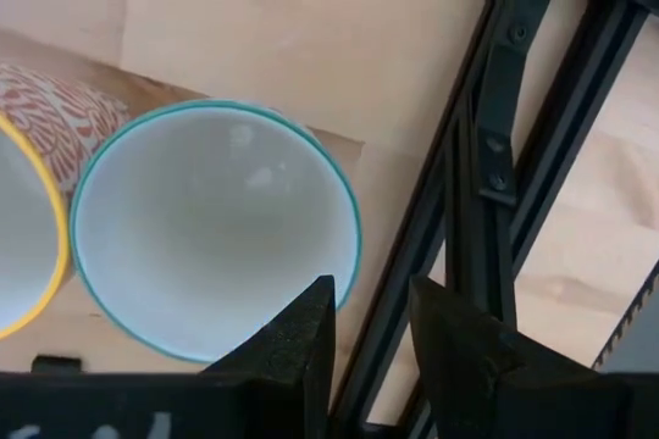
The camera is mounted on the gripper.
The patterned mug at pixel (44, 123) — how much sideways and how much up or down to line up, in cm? left 9.4 centimeters and up 4.3 centimeters
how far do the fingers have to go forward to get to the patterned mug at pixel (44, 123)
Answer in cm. 1.8 centimeters
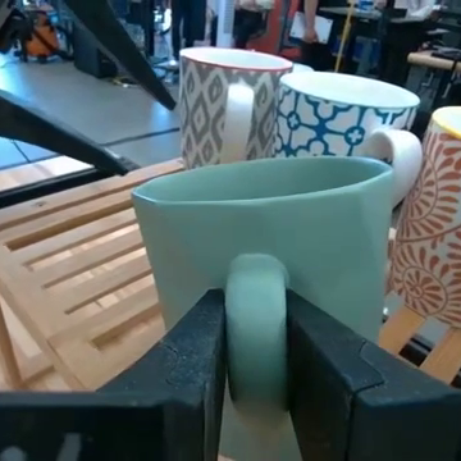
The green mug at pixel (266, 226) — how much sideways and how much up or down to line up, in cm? right 0.2 centimeters and up 2.3 centimeters
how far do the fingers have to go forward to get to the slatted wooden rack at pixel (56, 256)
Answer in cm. 15.2 centimeters
